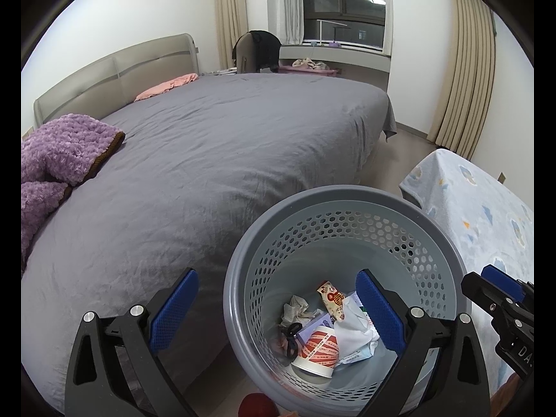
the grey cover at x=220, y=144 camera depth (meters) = 0.323
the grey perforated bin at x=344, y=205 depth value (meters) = 0.260
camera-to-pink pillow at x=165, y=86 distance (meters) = 1.328
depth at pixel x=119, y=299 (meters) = 0.148
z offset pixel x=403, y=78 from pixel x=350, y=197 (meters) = 1.037
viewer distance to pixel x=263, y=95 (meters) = 0.598
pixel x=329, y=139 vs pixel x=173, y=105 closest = pixel x=329, y=139
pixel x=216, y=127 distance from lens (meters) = 0.385
